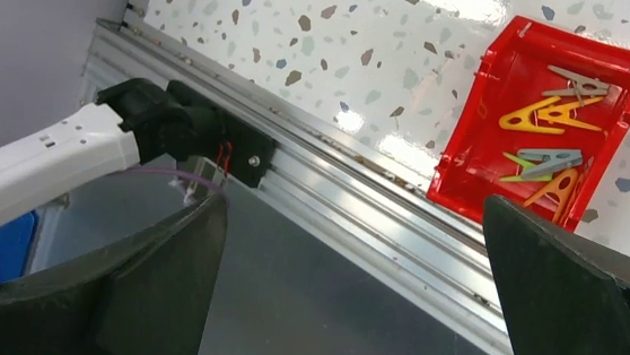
If the yellow clip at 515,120 were moved to the opposite side of the gripper, would it then be to the right of the gripper from the camera's view?
=> no
Would the test x < width / 2 evaluate to true for the red tray at 513,77?
=> no
